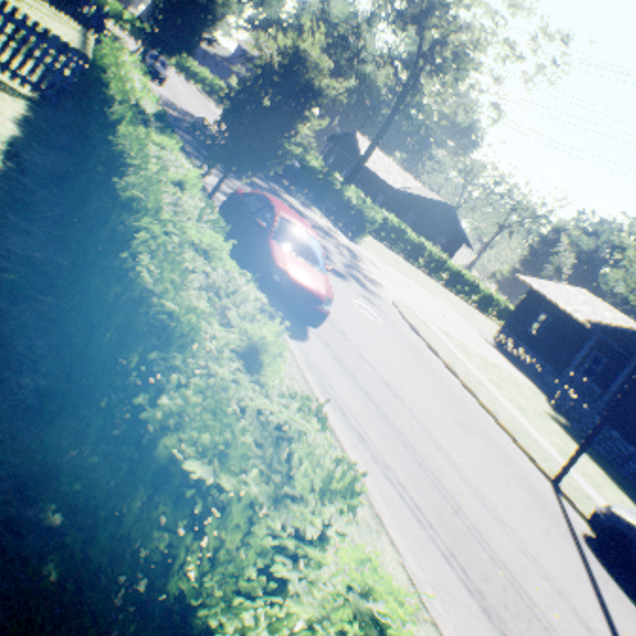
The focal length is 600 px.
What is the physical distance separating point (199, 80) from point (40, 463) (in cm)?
7340

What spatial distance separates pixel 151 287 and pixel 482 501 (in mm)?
8360

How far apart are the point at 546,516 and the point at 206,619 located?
1206 centimetres

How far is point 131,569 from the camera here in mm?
3438

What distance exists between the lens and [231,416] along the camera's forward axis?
3.49m

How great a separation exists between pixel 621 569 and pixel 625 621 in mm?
3013

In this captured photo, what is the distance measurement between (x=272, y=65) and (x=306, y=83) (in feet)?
3.25

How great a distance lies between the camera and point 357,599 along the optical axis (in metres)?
3.02

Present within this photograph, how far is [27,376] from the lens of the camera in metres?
5.96

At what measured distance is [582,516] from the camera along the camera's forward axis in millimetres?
15012

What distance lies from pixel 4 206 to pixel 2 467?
4.96 metres

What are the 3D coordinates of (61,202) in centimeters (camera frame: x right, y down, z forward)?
(-413, -196, 1013)

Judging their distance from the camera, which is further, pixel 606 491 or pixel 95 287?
pixel 606 491

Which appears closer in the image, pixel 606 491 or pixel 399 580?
pixel 399 580

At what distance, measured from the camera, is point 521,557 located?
1015cm

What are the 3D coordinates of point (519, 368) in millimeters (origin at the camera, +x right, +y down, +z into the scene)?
(12048, 2808, 35576)

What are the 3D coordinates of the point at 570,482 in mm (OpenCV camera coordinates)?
(7079, 4420, 17056)

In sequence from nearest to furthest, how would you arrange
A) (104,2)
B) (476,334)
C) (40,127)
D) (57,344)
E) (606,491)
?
(57,344)
(40,127)
(606,491)
(476,334)
(104,2)

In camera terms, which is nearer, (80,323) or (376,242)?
(80,323)

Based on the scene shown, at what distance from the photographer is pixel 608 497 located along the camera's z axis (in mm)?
19437

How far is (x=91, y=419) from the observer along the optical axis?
448cm

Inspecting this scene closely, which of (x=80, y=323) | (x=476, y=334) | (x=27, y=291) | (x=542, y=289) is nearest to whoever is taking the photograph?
(x=80, y=323)

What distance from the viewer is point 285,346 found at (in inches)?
185
